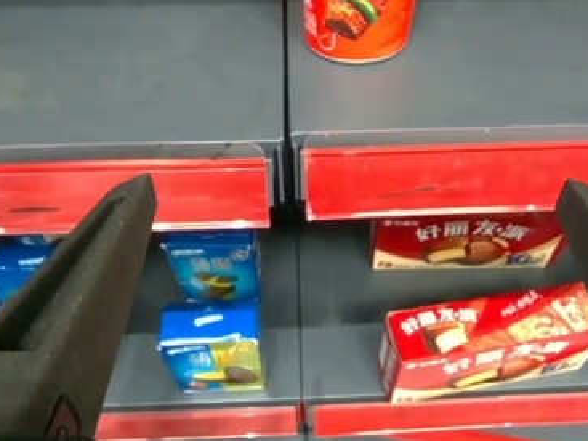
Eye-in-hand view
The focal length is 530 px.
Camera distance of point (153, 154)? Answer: approx. 30.5 cm
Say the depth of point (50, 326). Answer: approx. 8.8 cm
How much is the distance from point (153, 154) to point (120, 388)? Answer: approx. 35.8 cm
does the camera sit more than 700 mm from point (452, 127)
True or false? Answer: false
